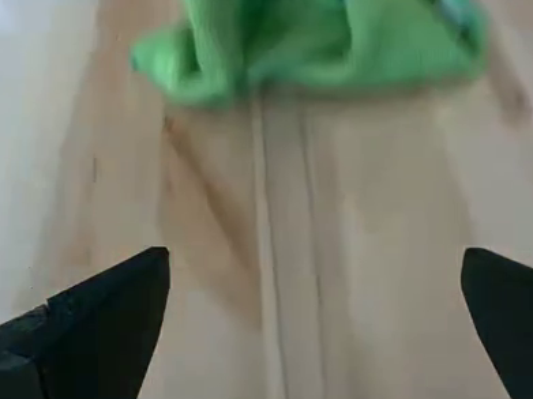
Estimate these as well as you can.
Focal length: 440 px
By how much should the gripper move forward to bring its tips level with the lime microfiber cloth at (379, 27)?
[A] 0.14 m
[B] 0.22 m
[A] 0.14 m
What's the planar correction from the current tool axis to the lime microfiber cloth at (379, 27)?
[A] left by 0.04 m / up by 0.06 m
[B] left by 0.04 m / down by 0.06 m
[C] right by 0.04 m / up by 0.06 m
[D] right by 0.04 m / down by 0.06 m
[C] right by 0.04 m / up by 0.06 m
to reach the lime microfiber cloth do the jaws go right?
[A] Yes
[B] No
[A] Yes
